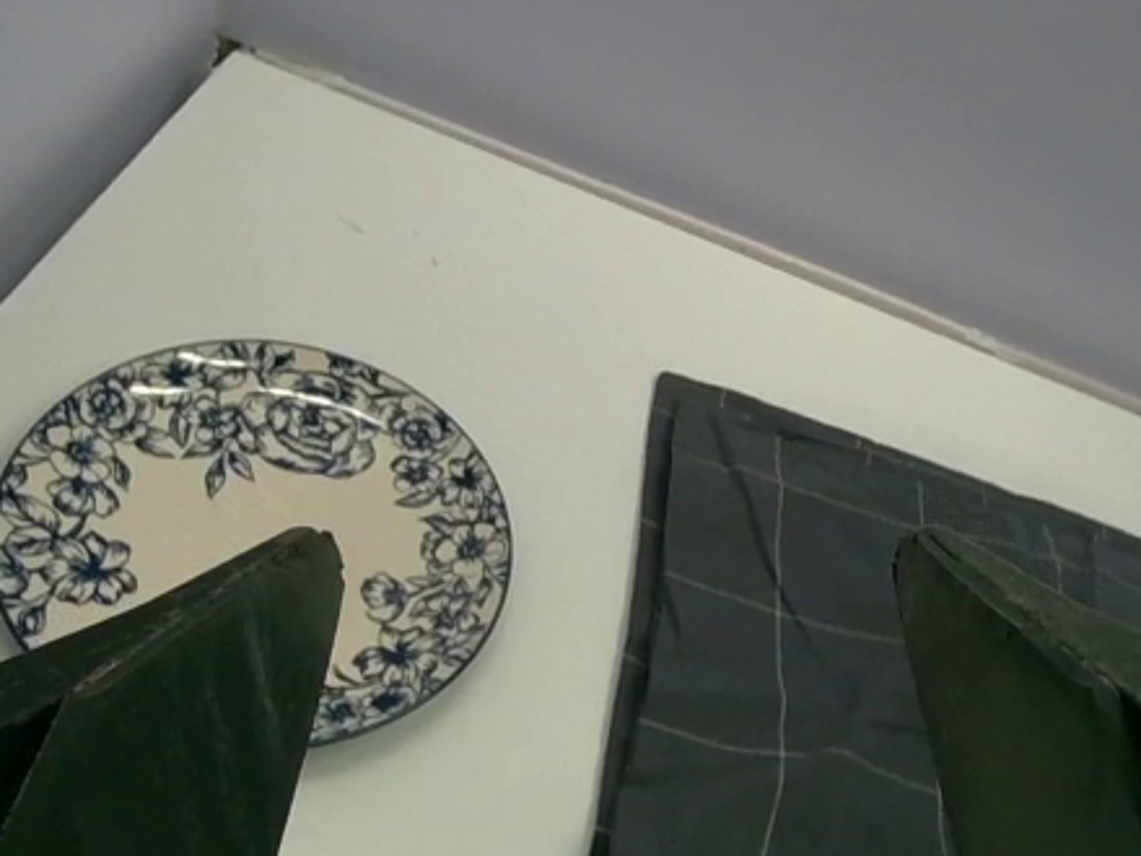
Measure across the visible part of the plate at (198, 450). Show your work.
Actual span: about 21.6 cm
Edge pixels: (18, 445), (500, 606)
Span in pixels = sqrt((500 - 18)^2 + (606 - 445)^2) = 508 px
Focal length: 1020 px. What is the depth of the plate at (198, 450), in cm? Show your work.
Depth = focal length * actual span / span in pixels = 1020 * 21.6 / 508 = 43.4 cm
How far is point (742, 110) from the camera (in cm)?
71.8
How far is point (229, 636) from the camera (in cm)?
11.3
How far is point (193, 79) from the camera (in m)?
0.702
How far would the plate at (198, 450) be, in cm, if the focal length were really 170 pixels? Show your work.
Depth = focal length * actual span / span in pixels = 170 * 21.6 / 508 = 7.2 cm
